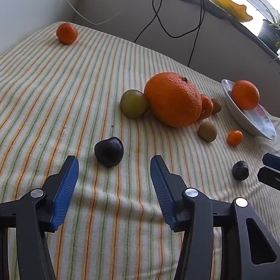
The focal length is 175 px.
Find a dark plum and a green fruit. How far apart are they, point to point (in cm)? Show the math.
Dark plum: at (109, 152), depth ≈ 13.5 cm
Green fruit: at (135, 103), depth ≈ 18.5 cm
Offset in the image plane ≈ 4.8 cm
Depth offset = 18.5 − 13.5 = 5.0 cm
Distance = √(offset in the image plane² + depth offset²) = √(4.8² + 5.0²) = 6.9 cm
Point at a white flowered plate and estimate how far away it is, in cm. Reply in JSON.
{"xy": [258, 121], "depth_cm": 30.9}
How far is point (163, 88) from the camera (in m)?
0.18
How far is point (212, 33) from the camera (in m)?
0.48
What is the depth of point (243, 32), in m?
0.44
